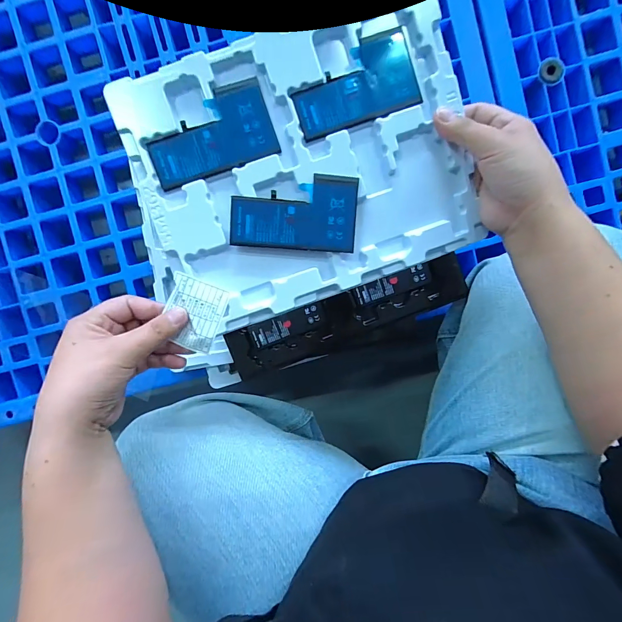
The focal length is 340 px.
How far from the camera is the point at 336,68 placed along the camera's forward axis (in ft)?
0.918

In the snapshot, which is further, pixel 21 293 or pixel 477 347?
pixel 21 293

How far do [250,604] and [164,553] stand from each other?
86 millimetres

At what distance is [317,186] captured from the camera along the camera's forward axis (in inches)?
11.14

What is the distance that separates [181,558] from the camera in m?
0.297

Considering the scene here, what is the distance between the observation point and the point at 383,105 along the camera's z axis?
282 mm

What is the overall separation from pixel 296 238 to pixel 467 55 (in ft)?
1.231

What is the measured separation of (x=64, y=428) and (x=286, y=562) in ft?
0.720

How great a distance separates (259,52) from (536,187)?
239mm

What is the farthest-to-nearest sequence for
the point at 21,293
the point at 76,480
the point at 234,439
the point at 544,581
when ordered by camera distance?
the point at 21,293, the point at 234,439, the point at 76,480, the point at 544,581

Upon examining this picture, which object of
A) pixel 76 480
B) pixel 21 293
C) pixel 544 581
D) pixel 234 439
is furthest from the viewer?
pixel 21 293

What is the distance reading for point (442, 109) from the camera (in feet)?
0.916

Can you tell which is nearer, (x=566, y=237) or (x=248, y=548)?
(x=566, y=237)

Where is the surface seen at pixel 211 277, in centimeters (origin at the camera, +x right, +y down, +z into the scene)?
(-8.4, -2.8, 28.9)

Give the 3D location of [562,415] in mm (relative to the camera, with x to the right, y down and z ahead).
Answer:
(213, 88, 288)

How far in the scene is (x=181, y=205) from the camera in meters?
0.281

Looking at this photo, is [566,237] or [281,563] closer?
[566,237]

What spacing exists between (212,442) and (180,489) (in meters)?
0.046

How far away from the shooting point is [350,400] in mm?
621

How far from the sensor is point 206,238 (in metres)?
0.285

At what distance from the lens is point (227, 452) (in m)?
0.328

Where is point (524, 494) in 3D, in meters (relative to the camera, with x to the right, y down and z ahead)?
(0.176, 0.151, 0.281)
